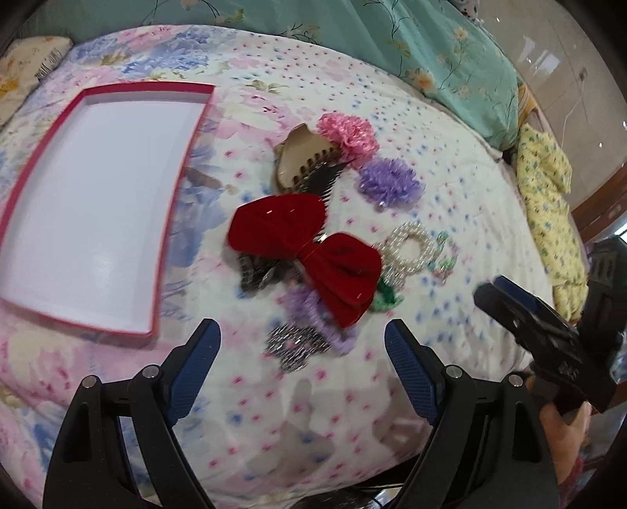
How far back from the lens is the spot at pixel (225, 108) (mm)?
About 260 millimetres
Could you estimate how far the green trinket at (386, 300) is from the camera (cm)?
About 22 centimetres
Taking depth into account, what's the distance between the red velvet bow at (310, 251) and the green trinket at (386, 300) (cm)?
About 9 centimetres
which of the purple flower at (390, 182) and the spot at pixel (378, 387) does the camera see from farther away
The purple flower at (390, 182)
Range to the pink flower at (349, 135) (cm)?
About 27 centimetres
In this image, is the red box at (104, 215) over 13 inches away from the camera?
No
